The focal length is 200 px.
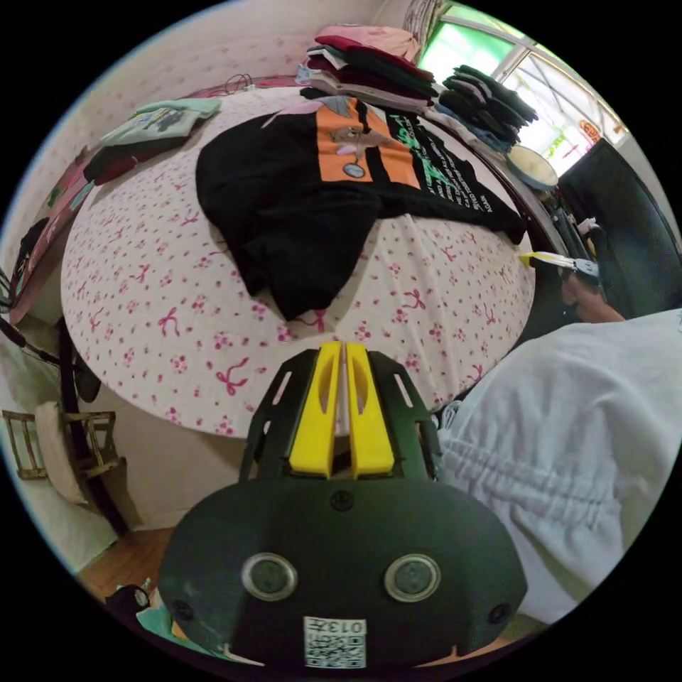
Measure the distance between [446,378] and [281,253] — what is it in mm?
236

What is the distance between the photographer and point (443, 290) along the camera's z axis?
25.7 cm

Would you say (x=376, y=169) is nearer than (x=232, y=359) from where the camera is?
No

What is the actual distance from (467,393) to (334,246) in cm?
24.5

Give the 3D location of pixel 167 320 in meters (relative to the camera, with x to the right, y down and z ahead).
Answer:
(-0.200, -0.030, 0.172)

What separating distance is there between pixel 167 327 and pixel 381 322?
0.808 ft

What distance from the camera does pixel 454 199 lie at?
12.47 inches

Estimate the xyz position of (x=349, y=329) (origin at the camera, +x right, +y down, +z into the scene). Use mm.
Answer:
(5, -19, 215)

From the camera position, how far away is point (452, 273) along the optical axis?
26.9 cm

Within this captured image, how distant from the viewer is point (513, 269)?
32.9 cm

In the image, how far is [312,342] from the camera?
8.00 inches

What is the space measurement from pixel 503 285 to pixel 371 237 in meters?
0.276

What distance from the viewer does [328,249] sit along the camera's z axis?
20.2 centimetres

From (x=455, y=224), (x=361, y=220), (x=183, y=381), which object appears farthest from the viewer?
(x=455, y=224)

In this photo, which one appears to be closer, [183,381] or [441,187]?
[183,381]

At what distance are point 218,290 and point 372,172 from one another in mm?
308

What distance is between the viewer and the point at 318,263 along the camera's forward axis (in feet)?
0.647

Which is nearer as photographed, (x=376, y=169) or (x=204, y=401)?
(x=204, y=401)

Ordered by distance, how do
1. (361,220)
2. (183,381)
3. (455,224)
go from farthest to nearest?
(455,224), (361,220), (183,381)

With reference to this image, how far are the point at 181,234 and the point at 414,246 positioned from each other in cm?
33.2

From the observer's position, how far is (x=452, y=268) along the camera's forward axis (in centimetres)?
27.2

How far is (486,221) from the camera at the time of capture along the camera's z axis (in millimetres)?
339

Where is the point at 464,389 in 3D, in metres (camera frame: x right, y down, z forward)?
(0.158, 0.056, 0.232)
